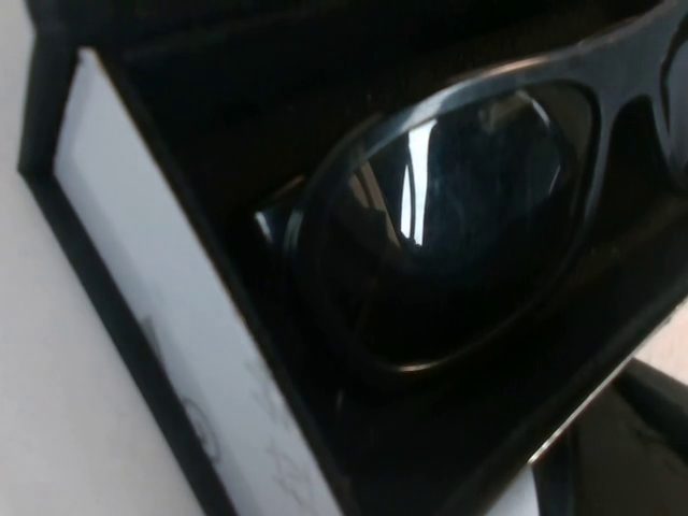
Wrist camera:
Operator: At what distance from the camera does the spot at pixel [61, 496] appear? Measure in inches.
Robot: 4.6 in
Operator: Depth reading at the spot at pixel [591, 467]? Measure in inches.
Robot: 2.9 in
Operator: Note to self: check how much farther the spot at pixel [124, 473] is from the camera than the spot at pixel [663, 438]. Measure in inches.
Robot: 1.4 in
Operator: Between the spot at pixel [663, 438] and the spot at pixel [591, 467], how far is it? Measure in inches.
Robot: 0.6 in
